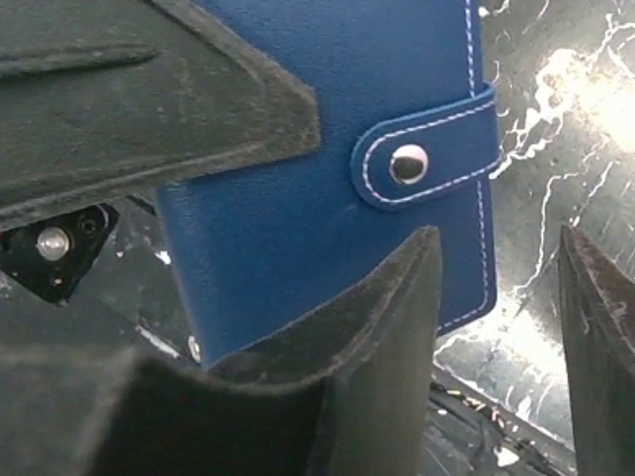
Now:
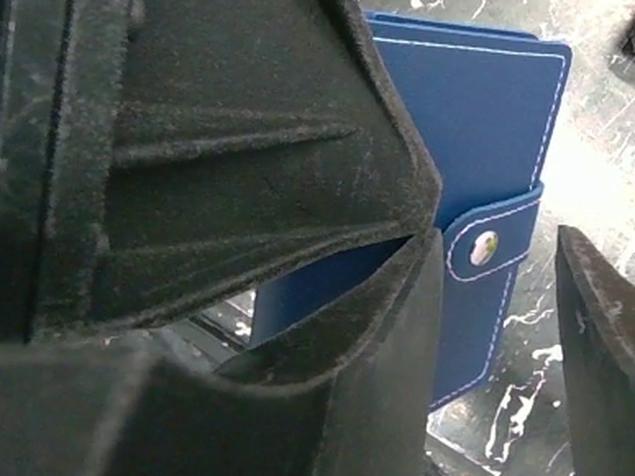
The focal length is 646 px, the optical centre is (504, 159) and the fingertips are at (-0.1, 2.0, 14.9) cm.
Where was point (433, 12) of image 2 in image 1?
[499, 17]
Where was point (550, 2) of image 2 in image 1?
out of view
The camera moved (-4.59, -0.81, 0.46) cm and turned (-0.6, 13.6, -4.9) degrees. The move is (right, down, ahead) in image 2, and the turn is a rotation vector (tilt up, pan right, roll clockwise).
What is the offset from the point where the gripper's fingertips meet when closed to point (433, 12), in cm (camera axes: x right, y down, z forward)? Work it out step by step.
Same point in image 1: (499, 17)
Lens distortion: small
Without the rotation = (499, 17) rotated by (0.6, -13.6, 4.9) degrees = (355, -1)
Shift in x = 355 − 433 = -78 px
Pixels from centre = 355 − 504 = -149 px
Depth = (focal length × move right − pixels from centre × move ahead) / shift = (646 × (-4.59) − (-149) × 0.46) / (-78) = (-2965.14 − (-68.54)) / (-78) = -2896.6 / (-78) = 37.1 cm
Right of the camera = (x − centre x) × depth / focal length = (433 − 504) × 37.1 / 646 = -4.1 cm
Down from the camera = (y − centre y) × depth / focal length = (12 − 159) × 37.1 / 646 = -8.4 cm
Offset = (right, down, depth) − fingertips = (-4.1, -8.4, 37.1) − (-0.1, 2.0, 14.9) = (-4.0, -10.4, 22.2) cm
Between the fingers? no
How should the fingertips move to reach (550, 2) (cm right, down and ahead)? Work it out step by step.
Same point in image 1: out of view, so can't triangulate
Estimated depth ≈ 38.5 cm
Right of the camera = (x − centre x) × depth / focal length = (550 − 504) × 38.5 / 646 = 2.7 cm
Down from the camera = (y − centre y) × depth / focal length = (2 − 159) × 38.5 / 646 = -9.4 cm
Offset = (right, down, depth) − fingertips = (2.7, -9.4, 38.5) − (-0.1, 2.0, 14.9) = (2.8, -11.4, 23.6) cm
Between the fingers? no
